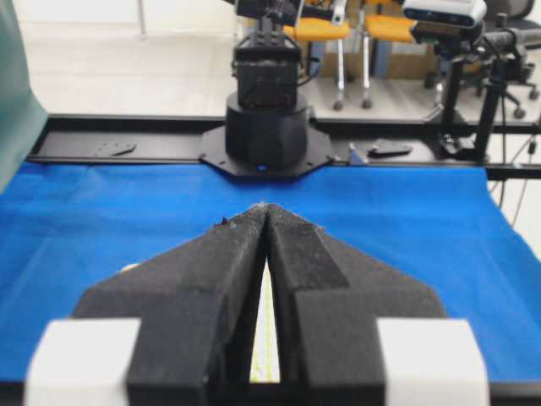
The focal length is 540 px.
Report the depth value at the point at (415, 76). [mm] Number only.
3615
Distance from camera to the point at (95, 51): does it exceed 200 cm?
Yes
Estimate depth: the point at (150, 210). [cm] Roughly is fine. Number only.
69
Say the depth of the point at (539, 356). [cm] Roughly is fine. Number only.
48
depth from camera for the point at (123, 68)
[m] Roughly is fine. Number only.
3.84
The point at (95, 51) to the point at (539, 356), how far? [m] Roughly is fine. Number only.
4.25
